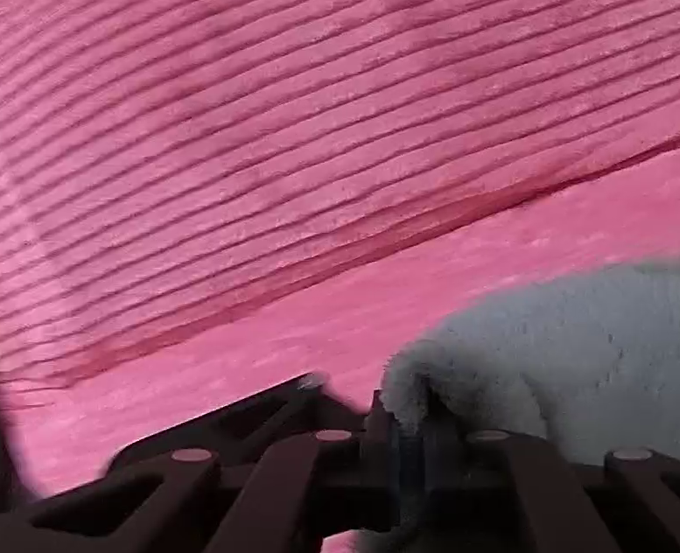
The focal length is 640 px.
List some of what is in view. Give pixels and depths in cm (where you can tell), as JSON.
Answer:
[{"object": "pink ribbed cushion", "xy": [361, 19], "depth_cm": 47.9}, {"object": "grey cloth", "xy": [640, 360]}]

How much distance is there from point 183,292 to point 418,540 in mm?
479

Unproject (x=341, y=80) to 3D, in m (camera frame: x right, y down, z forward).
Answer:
(0.000, -0.152, 0.491)

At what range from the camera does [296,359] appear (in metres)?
0.440

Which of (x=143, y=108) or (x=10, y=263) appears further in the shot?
(x=10, y=263)

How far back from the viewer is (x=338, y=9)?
19.01 inches

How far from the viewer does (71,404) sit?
0.575 meters

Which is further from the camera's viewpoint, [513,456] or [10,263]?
[10,263]

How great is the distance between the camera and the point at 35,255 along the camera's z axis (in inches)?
22.37

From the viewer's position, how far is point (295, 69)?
494mm

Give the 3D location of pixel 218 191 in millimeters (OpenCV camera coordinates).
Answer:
(-99, -68, 521)

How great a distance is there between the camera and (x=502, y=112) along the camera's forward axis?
0.476 m

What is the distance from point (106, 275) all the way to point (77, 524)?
517mm

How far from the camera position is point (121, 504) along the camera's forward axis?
80mm

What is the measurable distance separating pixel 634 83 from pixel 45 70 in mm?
501

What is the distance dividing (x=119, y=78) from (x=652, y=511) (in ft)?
1.754

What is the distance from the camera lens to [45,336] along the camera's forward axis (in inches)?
23.41

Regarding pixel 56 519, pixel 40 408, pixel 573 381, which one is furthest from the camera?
pixel 40 408
